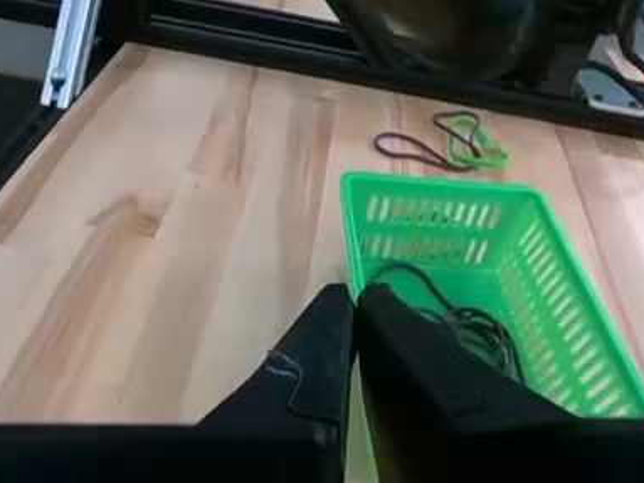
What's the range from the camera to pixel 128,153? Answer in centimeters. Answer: Approximately 35.4 cm.
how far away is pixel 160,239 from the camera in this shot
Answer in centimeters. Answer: Estimated at 30.7 cm.
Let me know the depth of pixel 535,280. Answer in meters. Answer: Its depth is about 0.287 m.
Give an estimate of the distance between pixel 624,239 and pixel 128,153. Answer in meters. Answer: About 0.336 m apart.
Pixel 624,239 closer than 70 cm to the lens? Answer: Yes.
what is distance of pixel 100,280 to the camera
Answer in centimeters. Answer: Roughly 28.1 cm from the viewpoint.
